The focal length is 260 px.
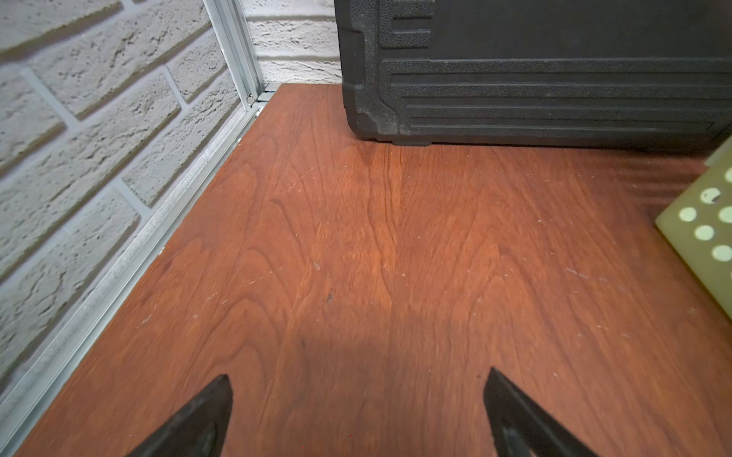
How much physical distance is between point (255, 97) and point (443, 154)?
12.45 inches

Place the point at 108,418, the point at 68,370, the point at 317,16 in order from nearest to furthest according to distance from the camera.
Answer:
the point at 108,418 < the point at 68,370 < the point at 317,16

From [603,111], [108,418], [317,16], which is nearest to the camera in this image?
[108,418]

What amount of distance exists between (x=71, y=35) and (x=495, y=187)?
1.195ft

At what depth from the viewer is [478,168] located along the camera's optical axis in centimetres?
24.4

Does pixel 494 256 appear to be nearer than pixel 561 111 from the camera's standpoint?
Yes

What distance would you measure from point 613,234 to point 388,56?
8.38 inches

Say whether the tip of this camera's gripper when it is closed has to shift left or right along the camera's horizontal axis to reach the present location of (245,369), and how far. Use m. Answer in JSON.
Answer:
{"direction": "left", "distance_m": 0.068}

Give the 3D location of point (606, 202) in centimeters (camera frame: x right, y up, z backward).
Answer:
(20.1, 2.5, -20.9)

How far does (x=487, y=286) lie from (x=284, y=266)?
0.147 m

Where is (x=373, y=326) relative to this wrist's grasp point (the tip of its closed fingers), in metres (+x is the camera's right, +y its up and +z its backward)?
(0.009, -0.004, -0.070)

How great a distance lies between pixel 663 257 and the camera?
0.179 metres

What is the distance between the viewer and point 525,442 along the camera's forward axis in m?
0.071

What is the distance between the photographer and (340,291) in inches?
7.11

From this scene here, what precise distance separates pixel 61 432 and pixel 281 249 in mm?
153

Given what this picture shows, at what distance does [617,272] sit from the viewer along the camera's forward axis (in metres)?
0.175

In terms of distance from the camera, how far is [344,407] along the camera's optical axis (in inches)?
5.49

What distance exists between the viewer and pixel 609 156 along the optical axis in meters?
0.239

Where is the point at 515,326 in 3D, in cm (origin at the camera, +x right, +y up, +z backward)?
(9.6, -5.3, -15.9)

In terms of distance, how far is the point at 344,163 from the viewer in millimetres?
264

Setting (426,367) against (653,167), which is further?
(653,167)

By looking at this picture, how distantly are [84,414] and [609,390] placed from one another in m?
0.293

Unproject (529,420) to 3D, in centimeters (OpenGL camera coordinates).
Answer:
(4.6, -4.7, -7.0)

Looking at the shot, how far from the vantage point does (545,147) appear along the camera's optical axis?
0.253 metres

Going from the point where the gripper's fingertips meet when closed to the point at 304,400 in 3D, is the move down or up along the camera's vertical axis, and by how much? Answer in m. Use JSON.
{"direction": "down", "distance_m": 0.035}

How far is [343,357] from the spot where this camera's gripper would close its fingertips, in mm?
64

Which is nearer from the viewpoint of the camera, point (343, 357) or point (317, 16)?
point (343, 357)
